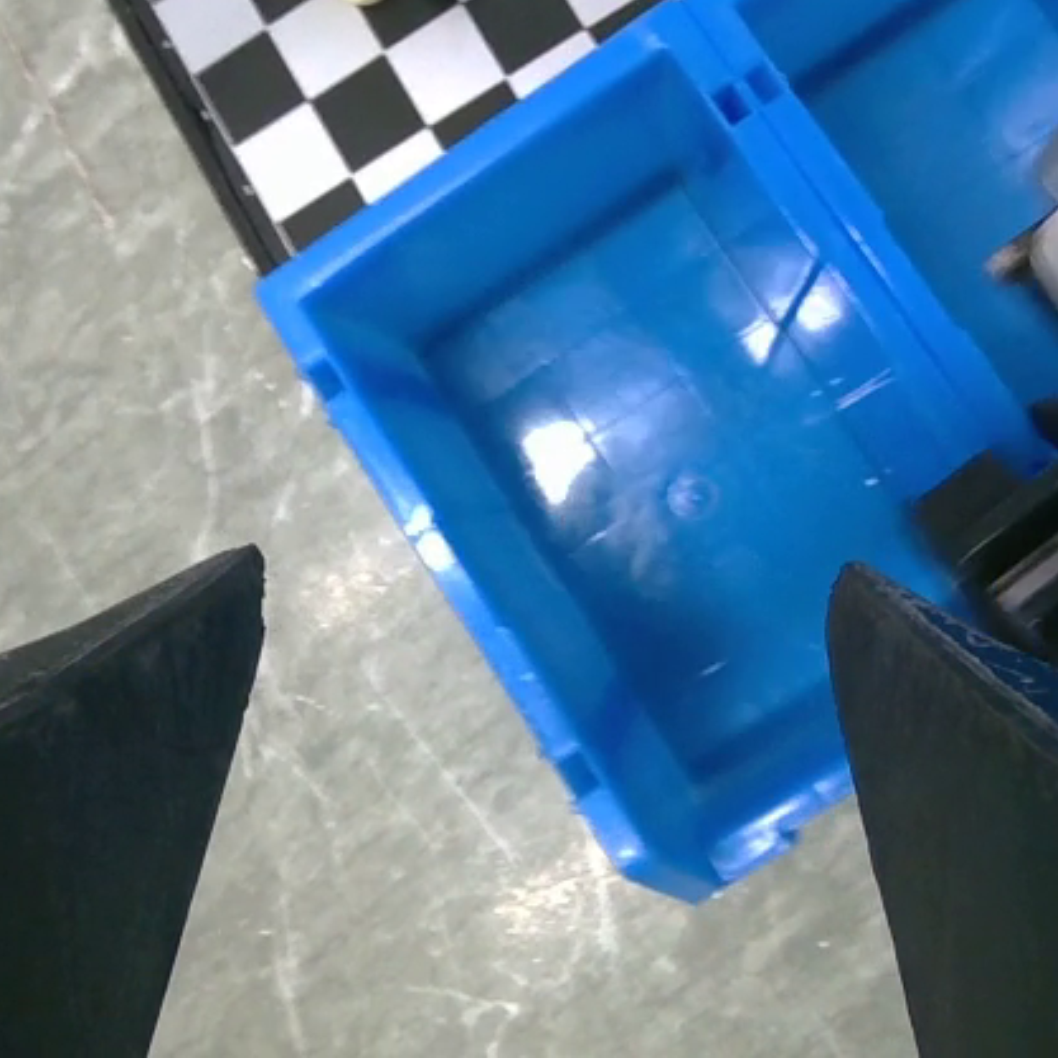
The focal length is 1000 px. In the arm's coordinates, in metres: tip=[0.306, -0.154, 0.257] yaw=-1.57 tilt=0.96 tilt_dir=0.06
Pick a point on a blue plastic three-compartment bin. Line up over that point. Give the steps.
Blue plastic three-compartment bin: at (650, 359)
Spot straight below the gripper: (627, 548)
Error right in the image ≈ 0.009 m
Error up in the image ≈ 0.075 m
Image right, in the arm's axes = (cos(yaw), sin(yaw)) = (cos(-1.57), sin(-1.57)) = (0.001, -1.000)
Image up, in the arm's axes = (-sin(yaw), cos(yaw)) = (1.000, 0.001)
Move = error right * image right + error up * image up = 0.009 * (0.001, -1.000) + 0.075 * (1.000, 0.001) = (0.075, -0.009) m
Goal = tip + move = (0.306, -0.154) + (0.075, -0.009) = (0.381, -0.163) m
Distance to move = sqrt(0.075^2 + (-0.009)^2) = 0.076 m
Lined up to begin with (within 0.02 m)? 0.076 >= 0.02, so no
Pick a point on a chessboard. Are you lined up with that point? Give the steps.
Chessboard: at (313, 100)
Spot straight below the gripper: (627, 548)
Error right in the image ≈ -0.124 m
Error up in the image ≈ 0.175 m
Image right, in the arm's axes = (cos(yaw), sin(yaw)) = (cos(-1.57), sin(-1.57)) = (0.001, -1.000)
Image up, in the arm's axes = (-sin(yaw), cos(yaw)) = (1.000, 0.001)
Move = error right * image right + error up * image up = -0.124 * (0.001, -1.000) + 0.175 * (1.000, 0.001) = (0.175, 0.124) m
Goal = tip + move = (0.306, -0.154) + (0.175, 0.124) = (0.481, -0.030) m
Distance to move = sqrt(0.175^2 + 0.124^2) = 0.214 m
Lined up (within 0.02 m)? 0.214 >= 0.02, so no
